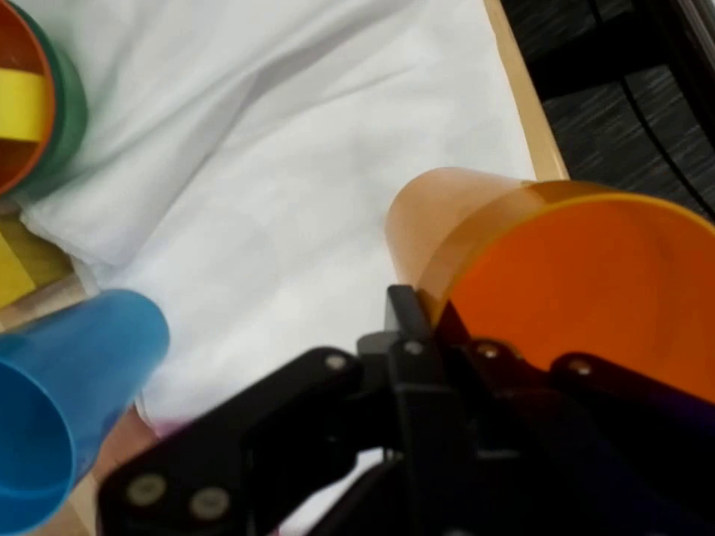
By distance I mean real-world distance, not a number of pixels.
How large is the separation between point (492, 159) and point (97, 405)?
0.884 feet

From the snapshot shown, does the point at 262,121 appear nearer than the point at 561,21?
Yes

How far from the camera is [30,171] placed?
0.285 m

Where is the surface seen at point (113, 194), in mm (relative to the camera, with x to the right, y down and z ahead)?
(-150, -45, 327)

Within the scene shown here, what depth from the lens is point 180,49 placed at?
330 mm

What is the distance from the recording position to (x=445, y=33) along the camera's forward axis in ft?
1.106

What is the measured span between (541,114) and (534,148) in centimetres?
2.2

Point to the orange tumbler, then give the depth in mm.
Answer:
(599, 290), 194 mm

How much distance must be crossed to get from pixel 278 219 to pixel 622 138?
1.298m

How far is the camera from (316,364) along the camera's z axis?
4.58 inches

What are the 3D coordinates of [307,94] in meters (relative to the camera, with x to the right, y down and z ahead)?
(-0.031, -0.108, 0.337)

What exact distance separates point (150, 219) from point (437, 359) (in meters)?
0.267

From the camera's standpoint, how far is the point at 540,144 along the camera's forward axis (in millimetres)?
360

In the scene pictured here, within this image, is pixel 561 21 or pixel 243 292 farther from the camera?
pixel 561 21

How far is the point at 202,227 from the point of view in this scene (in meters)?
0.354

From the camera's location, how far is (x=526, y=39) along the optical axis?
1321 mm

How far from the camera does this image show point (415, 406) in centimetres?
9.8

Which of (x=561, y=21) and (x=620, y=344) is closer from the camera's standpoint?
(x=620, y=344)
